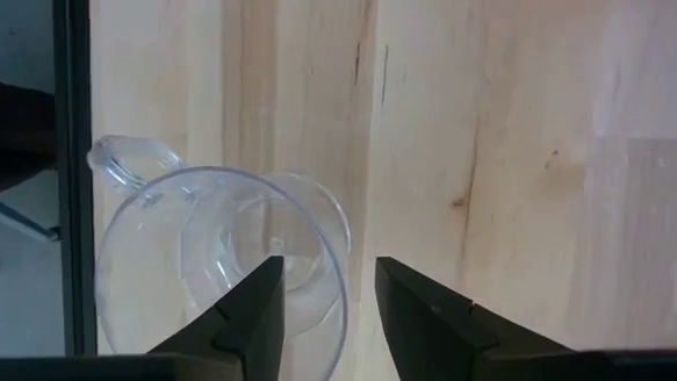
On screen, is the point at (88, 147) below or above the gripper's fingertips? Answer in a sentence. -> In the image, the point at (88, 147) is above the gripper's fingertips.
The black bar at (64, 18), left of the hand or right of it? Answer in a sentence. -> I'd say left.
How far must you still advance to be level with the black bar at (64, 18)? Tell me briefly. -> 11.4 cm ahead.
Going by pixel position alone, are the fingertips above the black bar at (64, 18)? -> No.
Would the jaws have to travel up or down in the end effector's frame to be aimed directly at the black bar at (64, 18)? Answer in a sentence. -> It's up in the gripper's frame.
